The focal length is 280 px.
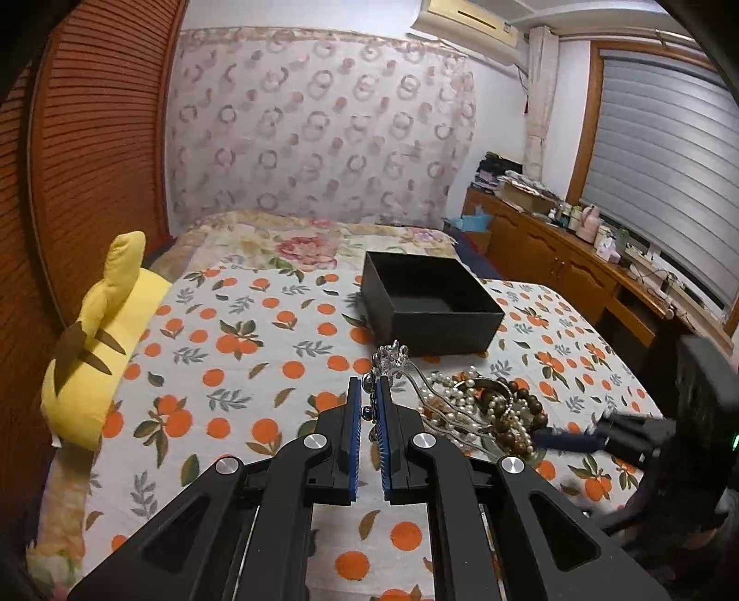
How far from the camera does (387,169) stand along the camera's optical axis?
1945 mm

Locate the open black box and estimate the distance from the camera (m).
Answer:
(430,303), 0.373 m

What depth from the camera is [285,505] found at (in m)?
0.053

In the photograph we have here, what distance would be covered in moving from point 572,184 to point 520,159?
1.995 ft

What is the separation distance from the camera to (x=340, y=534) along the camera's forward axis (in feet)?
0.456

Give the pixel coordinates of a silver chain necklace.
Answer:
(393, 358)

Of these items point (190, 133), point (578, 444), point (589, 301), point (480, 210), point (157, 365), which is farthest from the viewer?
point (480, 210)

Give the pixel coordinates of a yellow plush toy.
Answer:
[97, 324]

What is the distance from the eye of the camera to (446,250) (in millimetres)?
1340

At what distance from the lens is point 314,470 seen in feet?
0.236

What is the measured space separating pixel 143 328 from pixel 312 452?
49.9 centimetres

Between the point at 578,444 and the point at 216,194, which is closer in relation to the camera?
the point at 578,444

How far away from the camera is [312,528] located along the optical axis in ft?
0.456

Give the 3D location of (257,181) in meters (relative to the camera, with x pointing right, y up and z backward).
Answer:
(-0.808, 0.961, -1.776)

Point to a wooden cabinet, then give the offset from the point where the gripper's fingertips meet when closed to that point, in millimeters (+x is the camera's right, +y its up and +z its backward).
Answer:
(578, 273), offset (1127, 258, -1091)

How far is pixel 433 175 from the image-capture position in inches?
79.12

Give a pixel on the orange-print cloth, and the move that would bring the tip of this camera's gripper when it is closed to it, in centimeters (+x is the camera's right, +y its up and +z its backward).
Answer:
(231, 370), offset (-12.3, -1.5, -10.1)

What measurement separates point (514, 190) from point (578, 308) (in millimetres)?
936

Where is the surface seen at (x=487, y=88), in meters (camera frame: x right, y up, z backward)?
(0.962, 1.842, -1.621)

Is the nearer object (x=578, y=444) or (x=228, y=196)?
(x=578, y=444)

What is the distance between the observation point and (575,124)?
130.6 centimetres

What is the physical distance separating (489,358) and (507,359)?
2.6cm
